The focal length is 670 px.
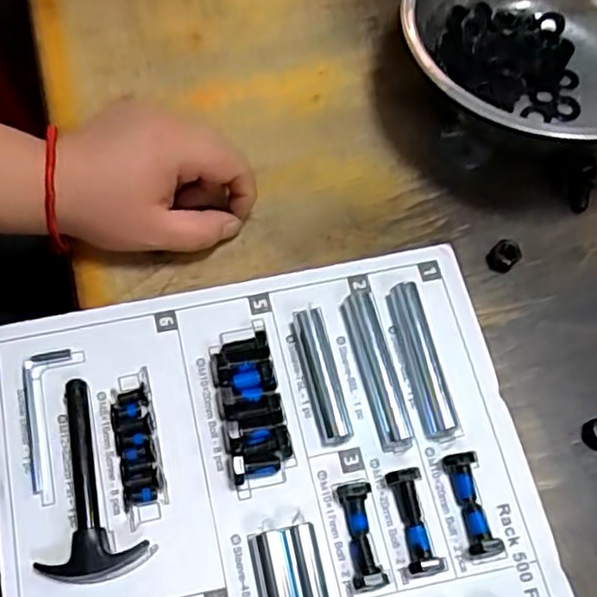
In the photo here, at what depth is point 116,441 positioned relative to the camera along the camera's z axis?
0.35 m

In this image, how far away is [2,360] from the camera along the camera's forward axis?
36.5cm

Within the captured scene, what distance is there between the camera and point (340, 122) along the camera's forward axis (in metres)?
0.46

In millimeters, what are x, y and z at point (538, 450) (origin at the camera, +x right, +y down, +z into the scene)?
(131, 84, 372)

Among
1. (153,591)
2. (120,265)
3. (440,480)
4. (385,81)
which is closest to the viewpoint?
(153,591)

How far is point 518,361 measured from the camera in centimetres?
39.3

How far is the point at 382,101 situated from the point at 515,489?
265 mm

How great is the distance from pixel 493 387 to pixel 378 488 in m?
0.09

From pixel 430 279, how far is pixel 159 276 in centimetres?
16.1

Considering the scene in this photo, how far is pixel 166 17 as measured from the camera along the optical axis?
0.49m

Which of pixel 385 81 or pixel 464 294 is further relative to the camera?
pixel 385 81

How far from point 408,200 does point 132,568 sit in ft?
0.90

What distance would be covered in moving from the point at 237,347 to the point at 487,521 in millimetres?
160

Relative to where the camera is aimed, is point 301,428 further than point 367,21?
No

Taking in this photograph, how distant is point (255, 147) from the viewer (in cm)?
44.6

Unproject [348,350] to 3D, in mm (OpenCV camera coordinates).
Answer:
(28, 31, 384)

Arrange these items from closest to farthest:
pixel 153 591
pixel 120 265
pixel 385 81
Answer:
pixel 153 591 < pixel 120 265 < pixel 385 81

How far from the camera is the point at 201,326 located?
38.4cm

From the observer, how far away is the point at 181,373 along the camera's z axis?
0.37 metres

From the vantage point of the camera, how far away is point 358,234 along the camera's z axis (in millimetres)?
420

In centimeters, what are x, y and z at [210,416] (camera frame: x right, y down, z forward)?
(-4.8, 6.5, 36.2)

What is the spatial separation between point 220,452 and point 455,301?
0.537 ft

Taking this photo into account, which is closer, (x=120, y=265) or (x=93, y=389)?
(x=93, y=389)
